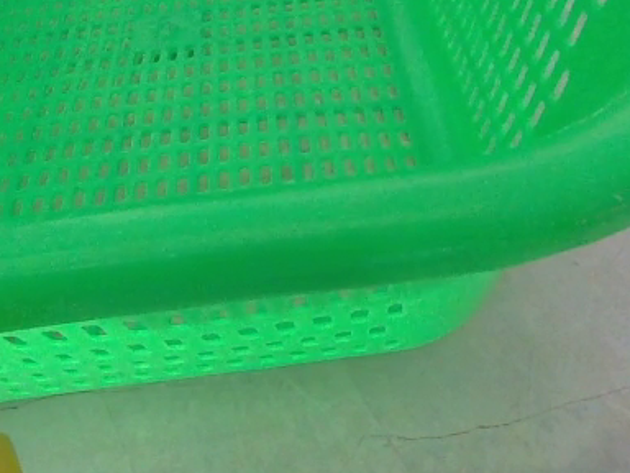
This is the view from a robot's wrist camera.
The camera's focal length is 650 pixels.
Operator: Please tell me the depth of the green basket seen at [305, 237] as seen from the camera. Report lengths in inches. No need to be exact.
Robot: 3in.
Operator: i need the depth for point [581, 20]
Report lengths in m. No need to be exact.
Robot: 0.13m.
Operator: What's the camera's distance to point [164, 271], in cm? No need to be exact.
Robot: 8cm.
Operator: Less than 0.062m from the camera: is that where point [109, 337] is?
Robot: Nope.
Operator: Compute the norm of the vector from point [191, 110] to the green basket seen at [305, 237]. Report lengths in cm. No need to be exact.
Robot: 17cm.
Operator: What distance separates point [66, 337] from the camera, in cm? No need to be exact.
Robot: 12cm.
